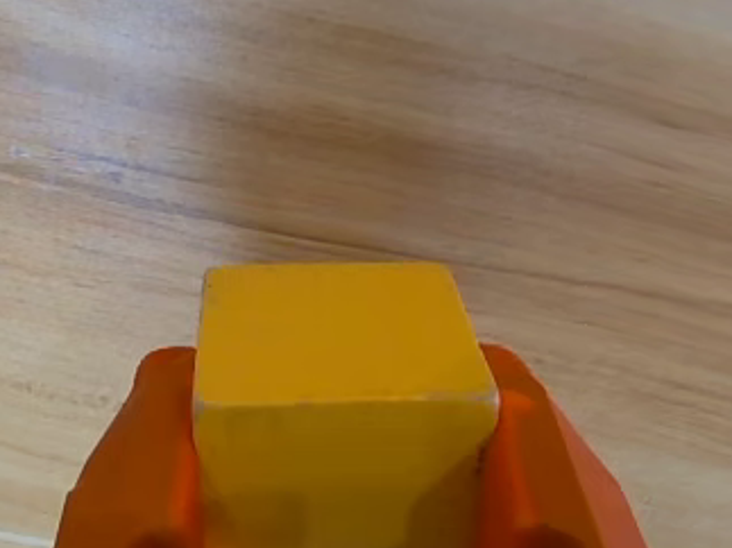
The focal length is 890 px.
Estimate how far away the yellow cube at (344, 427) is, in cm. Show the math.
Real size: about 4.0 cm
Edge pixels: (193, 436), (496, 420)
Size in the image = sqrt((496 - 193)^2 + (436 - 420)^2) = 303 px
Depth = focal length * real size / size in the image = 890 * 4.0 / 303 = 11.7 cm
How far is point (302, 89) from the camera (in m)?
0.172
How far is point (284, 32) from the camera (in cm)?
16.7
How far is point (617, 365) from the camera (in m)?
0.202
